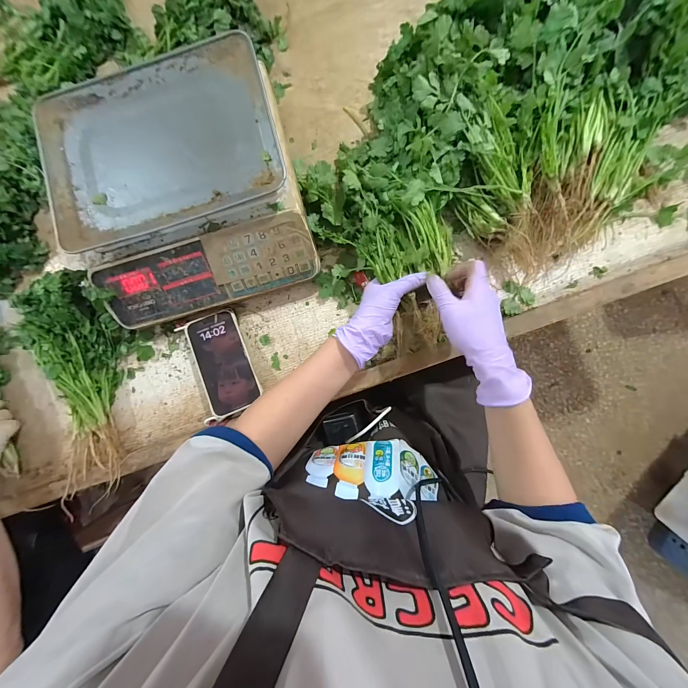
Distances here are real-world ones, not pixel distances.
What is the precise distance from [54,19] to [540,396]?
4.974ft

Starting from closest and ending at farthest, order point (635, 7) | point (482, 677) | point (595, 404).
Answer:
point (482, 677)
point (635, 7)
point (595, 404)

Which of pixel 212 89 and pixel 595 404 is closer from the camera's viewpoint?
pixel 212 89

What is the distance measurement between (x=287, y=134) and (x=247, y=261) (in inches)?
10.17

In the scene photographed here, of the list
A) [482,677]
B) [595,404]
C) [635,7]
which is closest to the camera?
[482,677]

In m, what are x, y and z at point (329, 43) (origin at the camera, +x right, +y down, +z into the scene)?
(-0.026, -0.543, 0.523)

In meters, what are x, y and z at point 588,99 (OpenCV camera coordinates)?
(0.336, -0.336, 0.398)

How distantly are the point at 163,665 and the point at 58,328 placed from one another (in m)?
0.539

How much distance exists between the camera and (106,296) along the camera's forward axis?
437 millimetres

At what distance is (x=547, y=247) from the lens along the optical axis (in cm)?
43.9

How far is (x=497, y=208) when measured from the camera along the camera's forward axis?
437 mm

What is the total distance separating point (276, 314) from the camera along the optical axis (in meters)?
0.492

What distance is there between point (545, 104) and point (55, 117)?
68.8 centimetres

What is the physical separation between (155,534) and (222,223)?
376 mm

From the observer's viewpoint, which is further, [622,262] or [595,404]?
[595,404]

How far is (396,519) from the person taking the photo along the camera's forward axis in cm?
27.0

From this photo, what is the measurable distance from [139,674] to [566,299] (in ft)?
1.859

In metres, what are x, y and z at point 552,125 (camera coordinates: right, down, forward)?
(0.283, -0.296, 0.392)

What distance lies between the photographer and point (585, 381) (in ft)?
3.346

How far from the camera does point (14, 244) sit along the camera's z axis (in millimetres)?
514

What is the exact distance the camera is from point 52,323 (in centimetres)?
47.5

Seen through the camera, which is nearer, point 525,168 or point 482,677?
point 482,677

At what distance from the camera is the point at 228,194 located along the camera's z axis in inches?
15.66
